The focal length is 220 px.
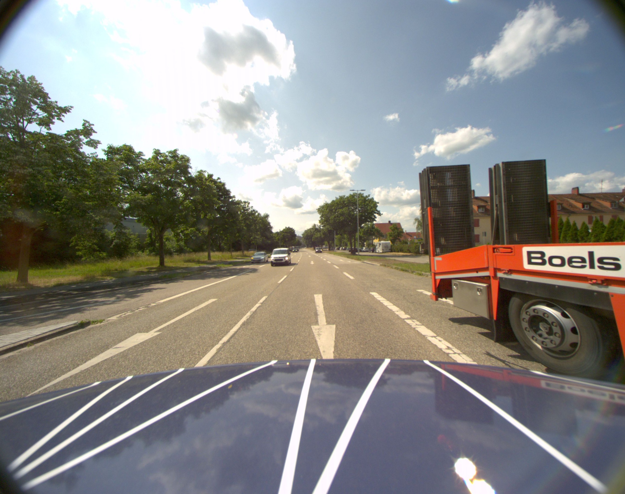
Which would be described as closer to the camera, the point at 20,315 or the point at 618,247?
the point at 20,315

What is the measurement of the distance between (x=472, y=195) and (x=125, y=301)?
37.5 ft

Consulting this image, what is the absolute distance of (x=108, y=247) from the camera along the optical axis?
108 ft

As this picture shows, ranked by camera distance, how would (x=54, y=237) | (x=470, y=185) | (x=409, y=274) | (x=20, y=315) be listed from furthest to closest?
(x=54, y=237)
(x=409, y=274)
(x=20, y=315)
(x=470, y=185)

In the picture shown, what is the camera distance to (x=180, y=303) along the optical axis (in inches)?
292

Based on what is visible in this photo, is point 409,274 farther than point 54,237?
No

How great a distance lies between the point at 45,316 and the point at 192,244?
155 ft

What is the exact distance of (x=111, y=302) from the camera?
27.1 ft

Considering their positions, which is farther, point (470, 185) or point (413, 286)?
point (413, 286)

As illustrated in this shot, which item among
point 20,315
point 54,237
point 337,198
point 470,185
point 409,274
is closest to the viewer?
point 470,185

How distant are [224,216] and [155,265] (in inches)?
447

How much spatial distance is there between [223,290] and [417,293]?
7850 millimetres

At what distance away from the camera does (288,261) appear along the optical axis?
21524 mm

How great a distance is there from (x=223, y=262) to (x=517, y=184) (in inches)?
1170

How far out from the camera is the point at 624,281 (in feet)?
5.46

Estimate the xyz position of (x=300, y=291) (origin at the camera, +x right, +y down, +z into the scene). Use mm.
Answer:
(-530, 1658, 8773)

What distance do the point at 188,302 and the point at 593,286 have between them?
29.3 ft

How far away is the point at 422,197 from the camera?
4769 mm

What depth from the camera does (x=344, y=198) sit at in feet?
135

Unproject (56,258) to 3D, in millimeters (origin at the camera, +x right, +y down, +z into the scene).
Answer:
(-29038, 1055, 24723)

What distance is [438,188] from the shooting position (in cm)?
447

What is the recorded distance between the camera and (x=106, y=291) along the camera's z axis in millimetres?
10073

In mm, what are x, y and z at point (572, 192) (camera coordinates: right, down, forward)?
(49464, -10931, 41970)
